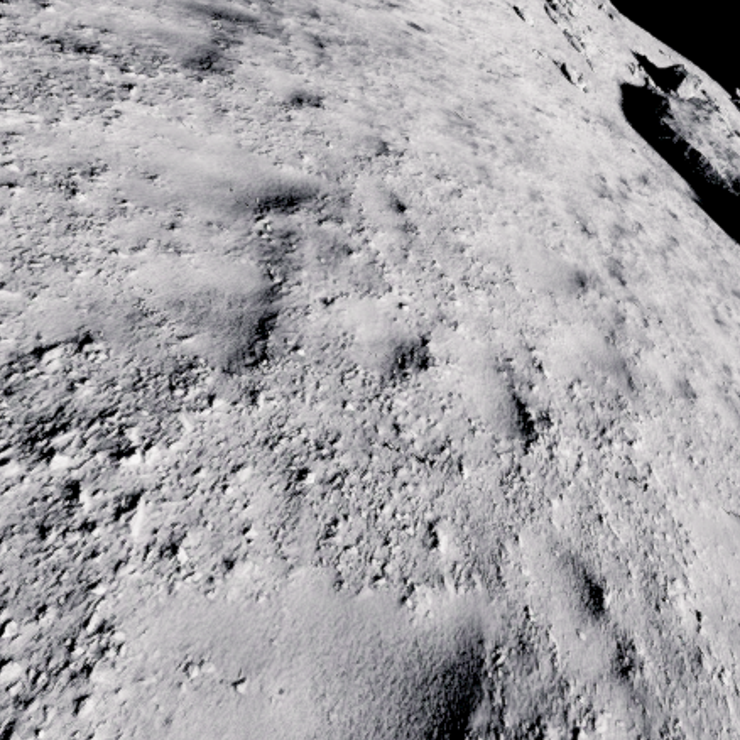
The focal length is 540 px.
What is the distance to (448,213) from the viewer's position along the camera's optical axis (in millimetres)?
6295

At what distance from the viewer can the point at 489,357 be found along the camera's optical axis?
15.2 feet

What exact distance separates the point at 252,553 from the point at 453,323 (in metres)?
2.70

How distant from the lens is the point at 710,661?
3.39m

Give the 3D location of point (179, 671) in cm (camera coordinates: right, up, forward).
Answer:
(-74, -119, 233)

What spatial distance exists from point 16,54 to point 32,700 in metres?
4.83

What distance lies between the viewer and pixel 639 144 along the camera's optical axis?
23.3m

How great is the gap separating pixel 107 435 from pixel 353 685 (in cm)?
167

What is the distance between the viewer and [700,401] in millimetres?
6216

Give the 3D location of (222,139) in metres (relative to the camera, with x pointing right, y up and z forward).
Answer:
(-1.37, 2.18, 5.16)

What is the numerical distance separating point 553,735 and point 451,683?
577mm

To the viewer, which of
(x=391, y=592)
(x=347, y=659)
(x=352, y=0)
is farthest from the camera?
(x=352, y=0)

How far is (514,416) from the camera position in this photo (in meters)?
4.23

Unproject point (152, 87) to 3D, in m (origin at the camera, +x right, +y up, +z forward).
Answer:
(-2.03, 2.69, 5.24)

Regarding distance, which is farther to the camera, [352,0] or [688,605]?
[352,0]

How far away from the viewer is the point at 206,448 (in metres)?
3.03

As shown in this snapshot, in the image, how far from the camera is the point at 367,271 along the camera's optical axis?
15.5 feet

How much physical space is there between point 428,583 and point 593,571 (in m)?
1.27

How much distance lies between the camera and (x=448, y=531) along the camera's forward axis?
10.8 feet

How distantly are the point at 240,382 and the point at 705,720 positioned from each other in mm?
3375

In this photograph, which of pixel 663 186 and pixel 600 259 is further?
pixel 663 186

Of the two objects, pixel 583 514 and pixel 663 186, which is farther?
pixel 663 186

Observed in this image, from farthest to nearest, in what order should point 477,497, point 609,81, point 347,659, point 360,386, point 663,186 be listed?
point 609,81, point 663,186, point 360,386, point 477,497, point 347,659
